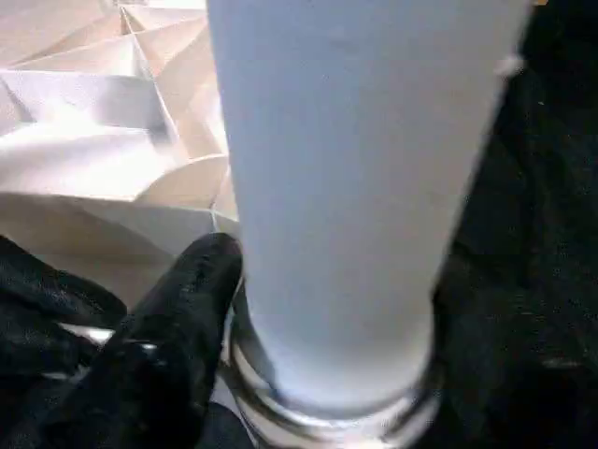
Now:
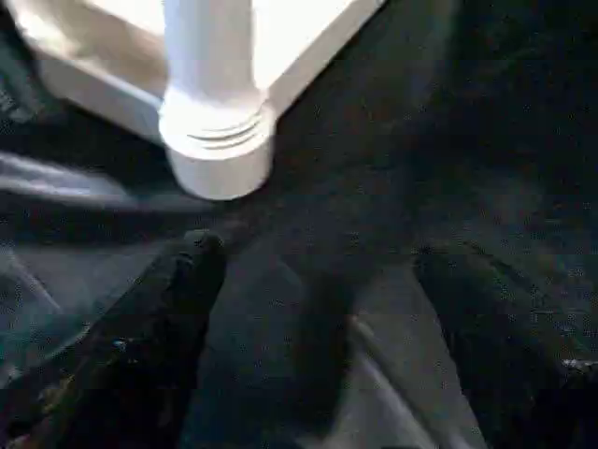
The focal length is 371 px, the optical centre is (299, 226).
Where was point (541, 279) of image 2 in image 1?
out of view
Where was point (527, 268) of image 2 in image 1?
out of view
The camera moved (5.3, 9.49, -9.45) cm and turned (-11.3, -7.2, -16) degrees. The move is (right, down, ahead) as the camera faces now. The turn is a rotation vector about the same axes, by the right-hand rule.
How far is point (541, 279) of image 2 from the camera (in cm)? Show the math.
In image 1: out of view, so can't triangulate
Depth by eye ≈ 19.1 cm
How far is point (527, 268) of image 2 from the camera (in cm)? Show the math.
In image 1: out of view, so can't triangulate
Depth by eye ≈ 19.3 cm
